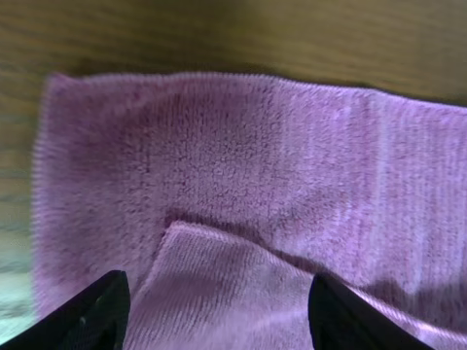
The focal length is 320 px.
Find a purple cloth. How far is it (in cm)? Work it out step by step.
Pixel: (355, 178)
Opposite edges: (267, 318), (285, 80)
Size in the image = sqrt((285 - 267)**2 + (318 - 80)**2) = 239 px
Actual size ~ 13.1 cm
Distance from the camera = focal length * actual size / size in the image = 320 * 13.1 / 239 = 17.5 cm
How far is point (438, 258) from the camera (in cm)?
22.8
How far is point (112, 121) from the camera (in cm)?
14.0
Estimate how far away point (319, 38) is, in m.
0.177
